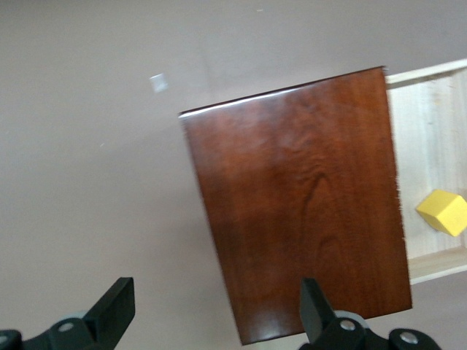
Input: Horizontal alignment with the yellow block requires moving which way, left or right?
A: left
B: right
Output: B
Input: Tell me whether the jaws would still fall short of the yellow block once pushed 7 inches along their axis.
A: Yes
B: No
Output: A
